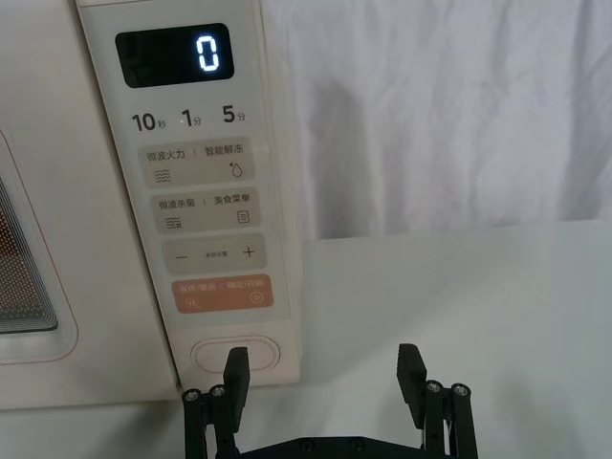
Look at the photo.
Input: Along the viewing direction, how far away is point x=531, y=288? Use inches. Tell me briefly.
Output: 14.2 inches, roughly.
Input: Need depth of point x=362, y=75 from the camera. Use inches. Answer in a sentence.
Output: It's roughly 19.3 inches from the lens.
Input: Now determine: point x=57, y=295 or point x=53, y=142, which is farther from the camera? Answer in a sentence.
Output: Point x=57, y=295 lies farther out.
